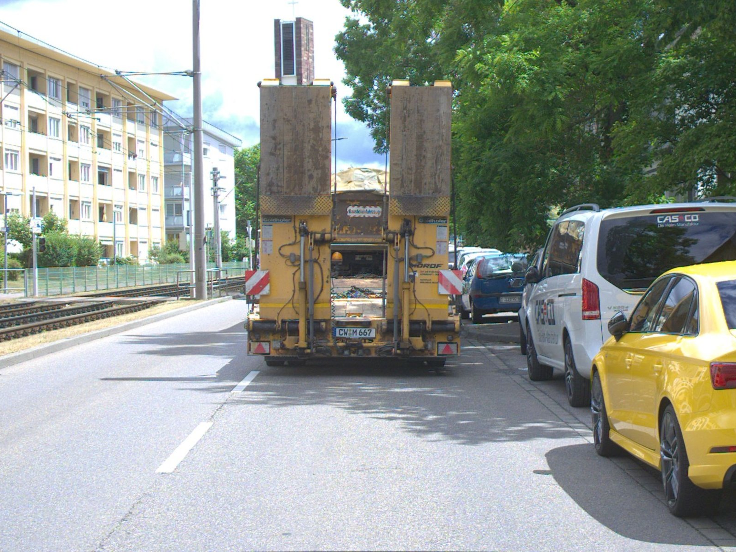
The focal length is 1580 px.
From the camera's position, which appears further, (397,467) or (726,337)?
(397,467)

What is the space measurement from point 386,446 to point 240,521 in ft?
11.6

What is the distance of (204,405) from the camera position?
15431 millimetres

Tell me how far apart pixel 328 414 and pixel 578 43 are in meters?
10.7

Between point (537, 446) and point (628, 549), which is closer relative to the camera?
point (628, 549)

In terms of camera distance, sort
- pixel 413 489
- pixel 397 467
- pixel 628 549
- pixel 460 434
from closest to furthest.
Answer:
1. pixel 628 549
2. pixel 413 489
3. pixel 397 467
4. pixel 460 434

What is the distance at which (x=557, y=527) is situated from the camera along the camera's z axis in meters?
8.69

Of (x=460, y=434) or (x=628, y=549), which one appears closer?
(x=628, y=549)

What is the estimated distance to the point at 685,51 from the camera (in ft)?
78.5

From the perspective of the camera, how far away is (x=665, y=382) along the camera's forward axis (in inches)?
364

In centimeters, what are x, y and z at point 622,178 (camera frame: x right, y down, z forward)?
(414, -158, 2565)

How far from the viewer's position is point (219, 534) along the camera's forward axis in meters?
8.43

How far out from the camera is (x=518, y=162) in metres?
25.3

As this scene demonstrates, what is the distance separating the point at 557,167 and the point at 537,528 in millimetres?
17003

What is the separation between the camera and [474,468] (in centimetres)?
1116

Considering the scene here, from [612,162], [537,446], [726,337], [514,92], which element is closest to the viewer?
[726,337]

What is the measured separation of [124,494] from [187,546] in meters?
1.76

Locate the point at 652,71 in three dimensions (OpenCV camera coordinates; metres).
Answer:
(4.06, -2.90, 22.53)

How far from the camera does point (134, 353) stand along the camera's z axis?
2266 cm

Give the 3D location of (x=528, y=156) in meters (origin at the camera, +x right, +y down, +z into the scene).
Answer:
(2.56, -1.89, 25.11)

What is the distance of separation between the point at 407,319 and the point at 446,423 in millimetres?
4510

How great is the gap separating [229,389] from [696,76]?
28.8 feet

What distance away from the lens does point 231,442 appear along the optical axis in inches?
489
